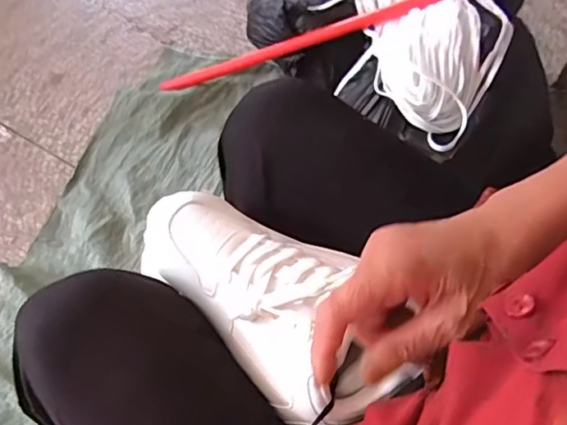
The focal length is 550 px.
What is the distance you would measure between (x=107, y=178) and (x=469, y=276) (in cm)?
86.8

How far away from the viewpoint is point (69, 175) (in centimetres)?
106.0

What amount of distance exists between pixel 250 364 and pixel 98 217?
2.219ft

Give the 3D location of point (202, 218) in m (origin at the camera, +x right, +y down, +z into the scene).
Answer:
(-0.060, 0.007, 0.416)

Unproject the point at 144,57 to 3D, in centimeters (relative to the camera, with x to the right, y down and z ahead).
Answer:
(-28.0, -30.4, 118.5)

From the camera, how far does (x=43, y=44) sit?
4.006ft

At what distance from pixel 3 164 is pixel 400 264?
997 mm

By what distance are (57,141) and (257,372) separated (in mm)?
855

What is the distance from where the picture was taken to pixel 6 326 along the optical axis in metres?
0.888

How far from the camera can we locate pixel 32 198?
102.7 centimetres

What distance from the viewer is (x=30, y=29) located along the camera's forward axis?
1.248m

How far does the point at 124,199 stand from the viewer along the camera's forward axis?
99.9cm

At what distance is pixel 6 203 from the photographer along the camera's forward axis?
1.029m

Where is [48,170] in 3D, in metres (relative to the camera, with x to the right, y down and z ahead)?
(-0.434, -0.070, 1.059)

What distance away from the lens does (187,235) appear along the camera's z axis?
1.342ft

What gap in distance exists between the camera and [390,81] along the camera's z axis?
0.839m

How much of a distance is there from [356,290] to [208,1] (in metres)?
1.117
